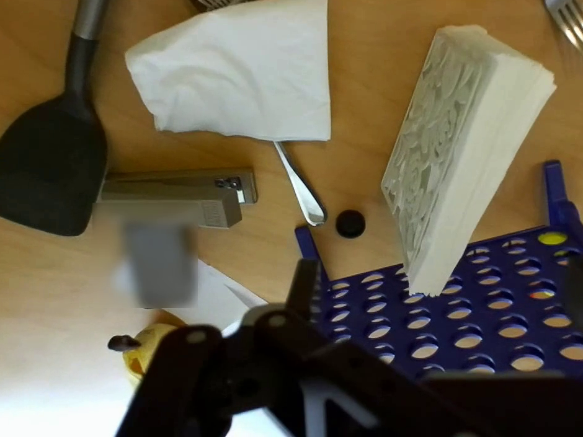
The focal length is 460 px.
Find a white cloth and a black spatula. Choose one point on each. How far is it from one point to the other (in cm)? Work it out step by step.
White cloth: pixel (231, 70), depth ≈ 37.1 cm
Black spatula: pixel (43, 169), depth ≈ 40.0 cm
Difference in the image plane ≈ 18.9 cm
Depth difference = 40.0 - 37.1 = 2.9 cm
Straight-line distance = √(difference in the image plane² + depth difference²) = √(18.9² + 2.9²) = 19.1 cm
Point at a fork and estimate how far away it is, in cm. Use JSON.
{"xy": [567, 8], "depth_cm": 37.6}
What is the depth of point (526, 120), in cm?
26.4
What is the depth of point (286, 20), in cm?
34.3
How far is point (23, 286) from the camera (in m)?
0.503
